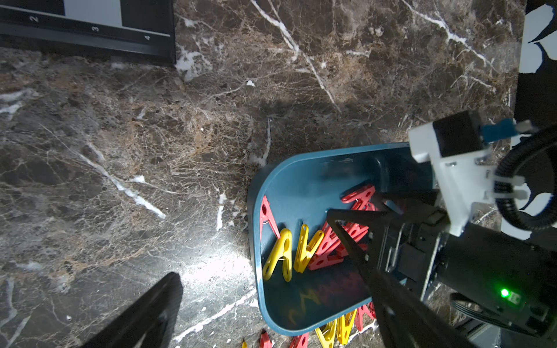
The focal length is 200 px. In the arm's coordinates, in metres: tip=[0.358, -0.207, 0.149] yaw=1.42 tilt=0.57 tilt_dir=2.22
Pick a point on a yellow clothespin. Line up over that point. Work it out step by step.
Yellow clothespin: at (281, 250)
Spot straight below the gripper: (224, 209)
Offset right in the picture: about 0.061 m
Offset up in the picture: about -0.048 m
Picture right, in the arm's axes = (cos(yaw), sin(yaw)) = (cos(1.42), sin(1.42)) = (0.150, 0.989)
Picture up, in the arm's axes = (-sin(yaw), cos(yaw)) = (-0.989, 0.150)
Move = offset right * picture right + offset up * picture up = 0.061 * (0.150, 0.989) + (-0.048) * (-0.989, 0.150) = (0.057, 0.053) m
Goal = tip + move = (0.358, -0.207) + (0.057, 0.053) = (0.415, -0.154) m
Distance to move = sqrt(0.057^2 + 0.053^2) = 0.078 m
Lined up before moving (within 0.02 m)? 0.078 >= 0.02, so no
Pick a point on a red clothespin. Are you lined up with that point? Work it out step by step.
Red clothespin: at (265, 214)
Spot straight below the gripper: (224, 209)
Offset right in the picture: about 0.042 m
Offset up in the picture: about -0.006 m
Picture right, in the arm's axes = (cos(yaw), sin(yaw)) = (cos(1.42), sin(1.42)) = (0.150, 0.989)
Picture up, in the arm's axes = (-sin(yaw), cos(yaw)) = (-0.989, 0.150)
Move = offset right * picture right + offset up * picture up = 0.042 * (0.150, 0.989) + (-0.006) * (-0.989, 0.150) = (0.012, 0.041) m
Goal = tip + move = (0.358, -0.207) + (0.012, 0.041) = (0.370, -0.166) m
Distance to move = sqrt(0.012^2 + 0.041^2) = 0.043 m
Lined up (within 0.02 m)? 0.043 >= 0.02, so no
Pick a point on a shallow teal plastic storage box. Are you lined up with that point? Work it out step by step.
Shallow teal plastic storage box: at (304, 184)
Spot straight below the gripper: (224, 209)
Offset right in the picture: about 0.099 m
Offset up in the picture: about 0.021 m
Picture right, in the arm's axes = (cos(yaw), sin(yaw)) = (cos(1.42), sin(1.42)) = (0.150, 0.989)
Picture up, in the arm's axes = (-sin(yaw), cos(yaw)) = (-0.989, 0.150)
Move = offset right * picture right + offset up * picture up = 0.099 * (0.150, 0.989) + 0.021 * (-0.989, 0.150) = (-0.006, 0.101) m
Goal = tip + move = (0.358, -0.207) + (-0.006, 0.101) = (0.352, -0.106) m
Distance to move = sqrt((-0.006)^2 + 0.101^2) = 0.101 m
Lined up (within 0.02 m)? 0.101 >= 0.02, so no
